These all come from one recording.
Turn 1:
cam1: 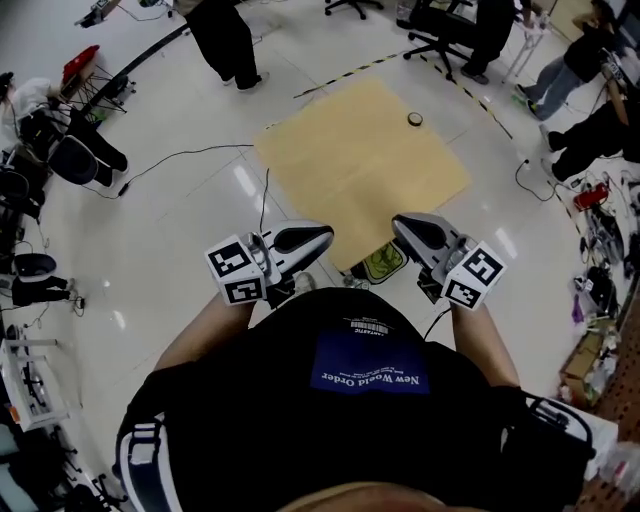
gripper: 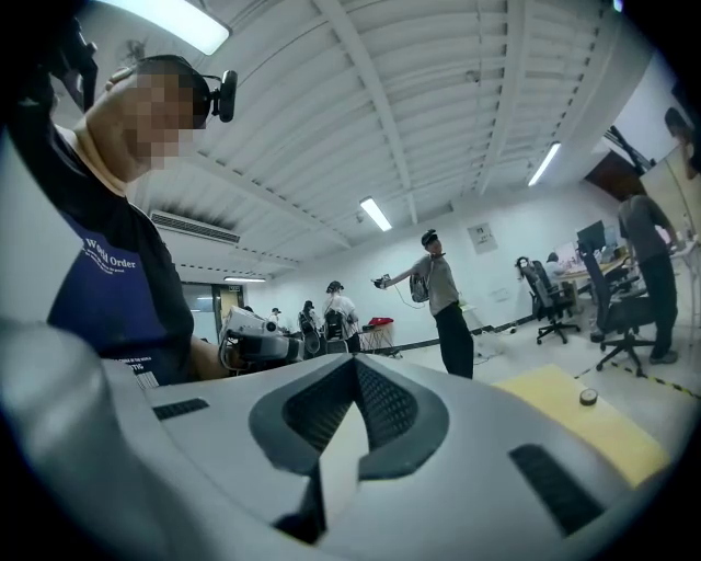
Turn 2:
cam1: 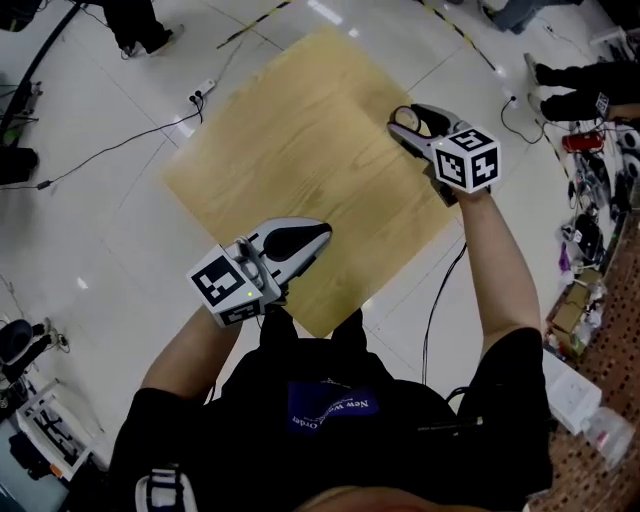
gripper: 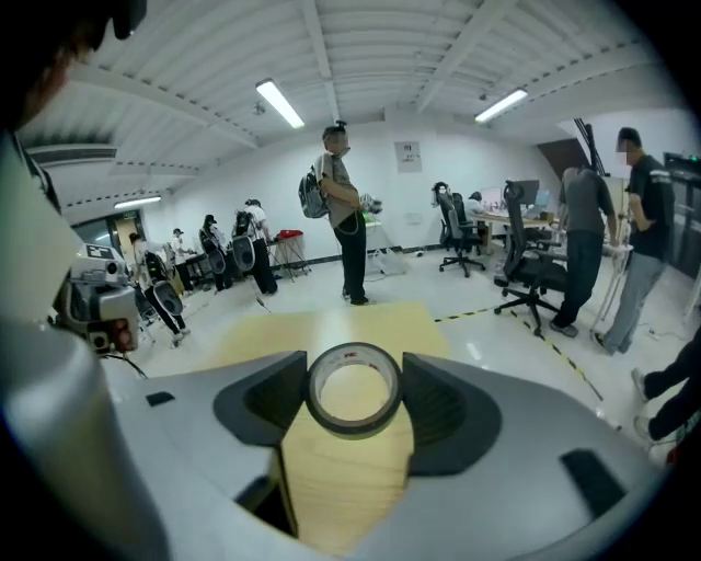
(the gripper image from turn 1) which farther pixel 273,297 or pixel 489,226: pixel 273,297
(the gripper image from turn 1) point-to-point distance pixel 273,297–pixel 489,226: 619cm
